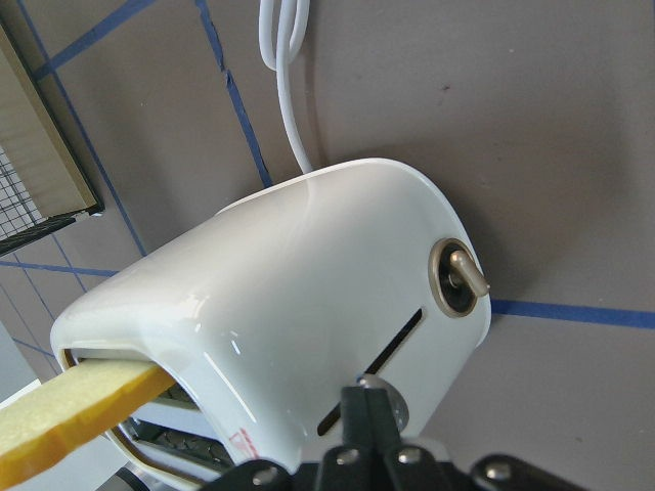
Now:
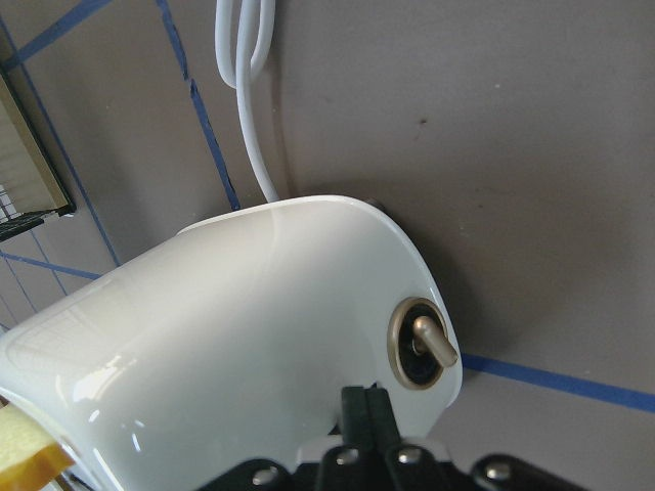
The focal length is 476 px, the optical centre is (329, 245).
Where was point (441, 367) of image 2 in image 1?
[475, 297]
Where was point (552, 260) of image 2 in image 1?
[565, 199]
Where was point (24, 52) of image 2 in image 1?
[56, 60]
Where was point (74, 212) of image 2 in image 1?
[102, 211]
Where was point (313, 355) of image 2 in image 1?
[370, 282]
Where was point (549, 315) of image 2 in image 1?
[564, 251]
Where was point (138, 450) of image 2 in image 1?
[238, 353]
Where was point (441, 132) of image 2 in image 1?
[463, 95]
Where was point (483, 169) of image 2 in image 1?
[501, 124]
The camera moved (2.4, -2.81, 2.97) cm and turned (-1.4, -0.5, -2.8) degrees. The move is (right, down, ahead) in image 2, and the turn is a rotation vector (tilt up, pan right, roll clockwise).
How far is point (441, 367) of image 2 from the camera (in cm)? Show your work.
In image 1: (475, 297)
Lens distortion: small
Without the rotation = (475, 297) rotated by (1.4, 0.5, 2.8) degrees = (477, 293)
Disparity in y = 293 - 367 = -74 px
Pixels from centre = 293 - 245 = 48 px
Depth = (focal length × move down - pixels from centre × move ahead) / disparity = (476 × (-2.81) - 48 × 2.97) / (-74) = (-1337.56 - 142.56) / (-74) = -1480.12 / (-74) = 20.0 cm
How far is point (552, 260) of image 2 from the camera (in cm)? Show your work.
In image 1: (565, 199)
Lens distortion: small
Without the rotation = (565, 199) rotated by (1.4, 0.5, 2.8) degrees = (573, 199)
Disparity in y = 199 - 260 = -61 px
Pixels from centre = 199 - 245 = -46 px
Depth = (focal length × move down - pixels from centre × move ahead) / disparity = (476 × (-2.81) - (-46) × 2.97) / (-61) = (-1337.56 - (-136.62)) / (-61) = -1200.94 / (-61) = 19.7 cm
